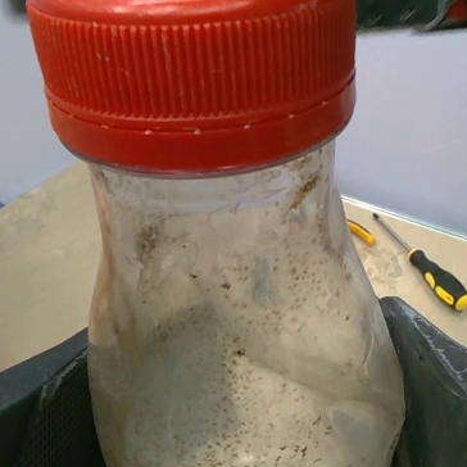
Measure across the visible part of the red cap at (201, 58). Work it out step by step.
True size ~ 3.9 cm
Edges: (40, 63), (353, 55)
Size in the image = sqrt((353 - 40)**2 + (63 - 55)**2) = 313 px
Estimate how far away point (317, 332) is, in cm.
8.8
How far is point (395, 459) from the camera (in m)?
0.120
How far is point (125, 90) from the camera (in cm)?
6.0
